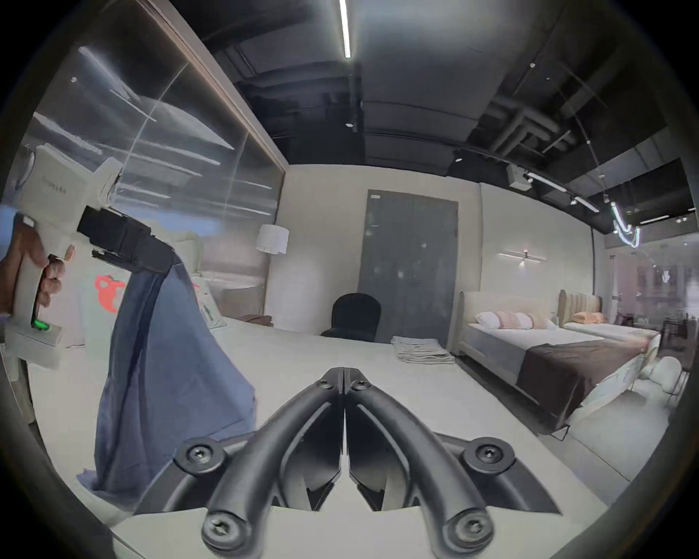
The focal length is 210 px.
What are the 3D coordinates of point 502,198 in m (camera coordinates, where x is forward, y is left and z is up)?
(2.712, -2.600, 1.404)

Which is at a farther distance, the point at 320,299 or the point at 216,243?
the point at 320,299

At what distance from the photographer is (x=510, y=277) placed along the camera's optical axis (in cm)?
267.1

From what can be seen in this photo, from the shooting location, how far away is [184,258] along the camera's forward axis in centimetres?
128.0

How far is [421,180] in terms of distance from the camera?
2851 mm

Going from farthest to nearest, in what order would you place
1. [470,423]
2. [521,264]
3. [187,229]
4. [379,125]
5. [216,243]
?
1. [521,264]
2. [379,125]
3. [216,243]
4. [187,229]
5. [470,423]

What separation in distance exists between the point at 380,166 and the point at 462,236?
5.409ft

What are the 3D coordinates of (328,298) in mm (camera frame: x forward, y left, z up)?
(2874, 294, -255)

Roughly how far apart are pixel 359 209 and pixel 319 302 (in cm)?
146.8

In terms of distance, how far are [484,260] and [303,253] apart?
2.729m

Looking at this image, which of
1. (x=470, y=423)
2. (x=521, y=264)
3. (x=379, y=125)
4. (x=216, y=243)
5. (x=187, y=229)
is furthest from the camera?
(x=521, y=264)

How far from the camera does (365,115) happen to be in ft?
6.070

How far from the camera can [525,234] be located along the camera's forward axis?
265.9cm

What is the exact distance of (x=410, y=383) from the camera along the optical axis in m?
0.729

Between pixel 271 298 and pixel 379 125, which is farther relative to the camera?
pixel 271 298

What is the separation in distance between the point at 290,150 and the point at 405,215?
225.7 cm

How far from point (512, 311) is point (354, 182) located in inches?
121.09

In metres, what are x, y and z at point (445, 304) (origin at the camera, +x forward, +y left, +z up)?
(2.800, -1.395, -0.340)

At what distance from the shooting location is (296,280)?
9.492ft

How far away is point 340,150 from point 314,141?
1.690 feet

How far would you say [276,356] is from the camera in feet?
2.856

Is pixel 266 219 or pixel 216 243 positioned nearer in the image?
pixel 216 243

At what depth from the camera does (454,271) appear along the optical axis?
2.795 metres
